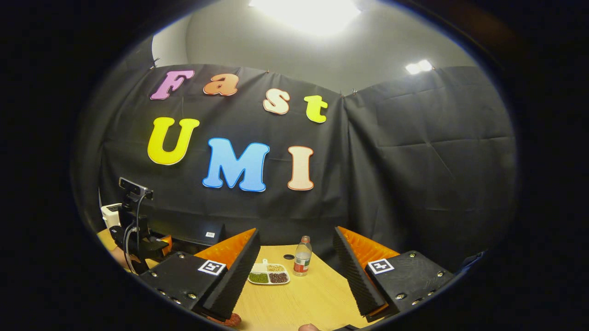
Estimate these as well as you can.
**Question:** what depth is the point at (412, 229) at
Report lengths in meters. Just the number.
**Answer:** 0.596

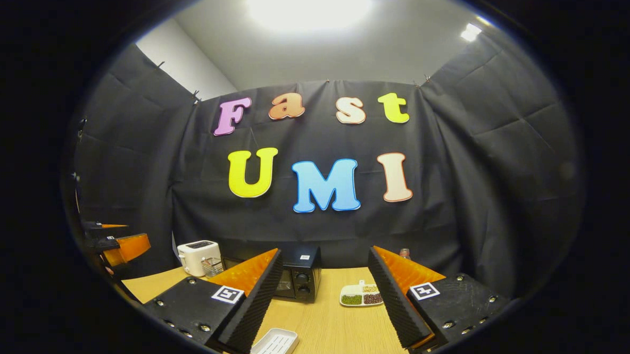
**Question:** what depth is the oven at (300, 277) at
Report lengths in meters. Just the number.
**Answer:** 0.420

